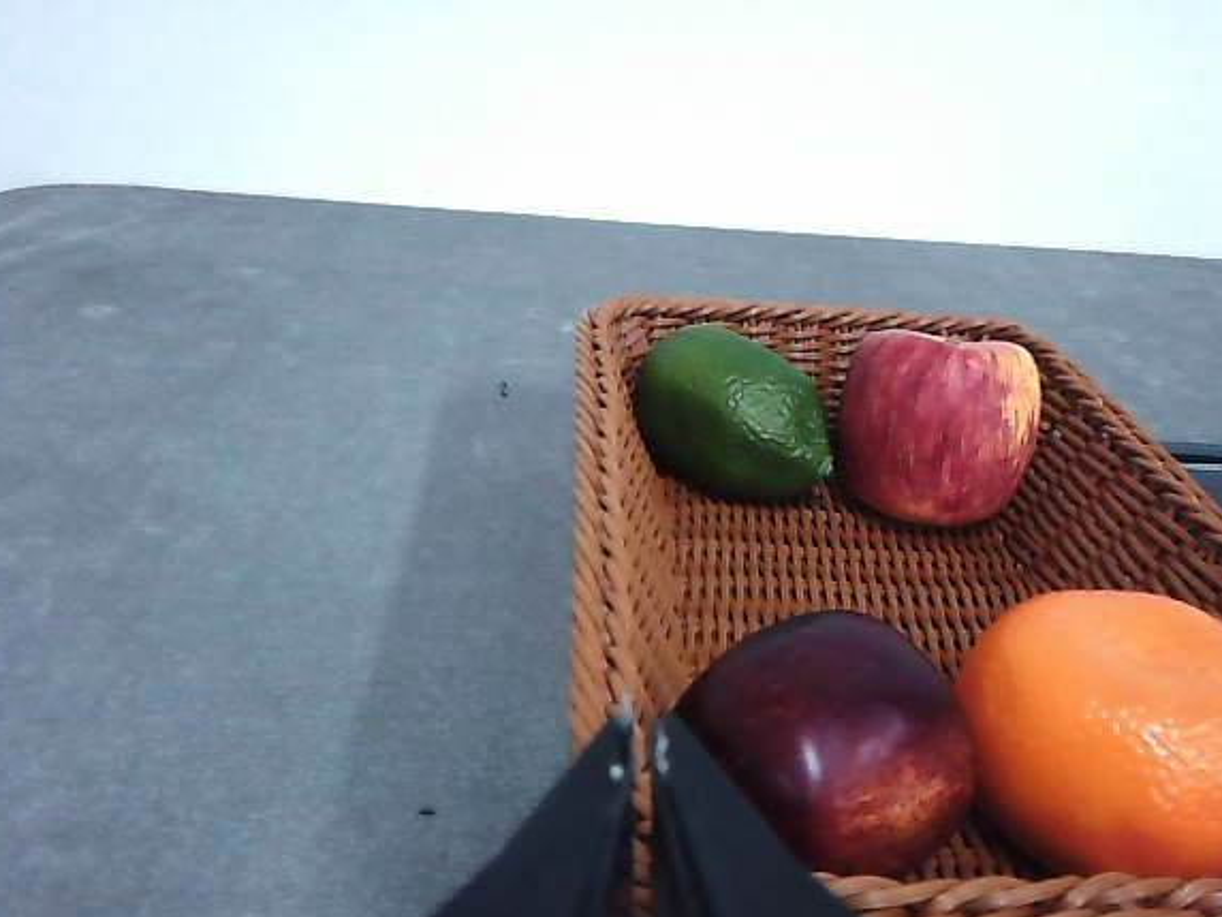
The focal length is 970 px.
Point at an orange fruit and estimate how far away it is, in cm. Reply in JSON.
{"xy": [1131, 729], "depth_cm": 20.7}
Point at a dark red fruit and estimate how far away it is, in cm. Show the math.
Pixel: (838, 740)
Edges: (758, 632), (938, 847)
Apparent size = sqrt((938 - 758)**2 + (847 - 632)**2) = 280 px
True size ~ 5.8 cm
Depth = focal length * true size / apparent size = 970 * 5.8 / 280 = 20.1 cm
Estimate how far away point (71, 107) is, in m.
0.648
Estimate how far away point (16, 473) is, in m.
0.369
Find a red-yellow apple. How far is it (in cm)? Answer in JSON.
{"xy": [938, 424], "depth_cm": 33.1}
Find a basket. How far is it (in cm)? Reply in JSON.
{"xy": [797, 565], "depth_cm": 34.3}
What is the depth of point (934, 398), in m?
0.331
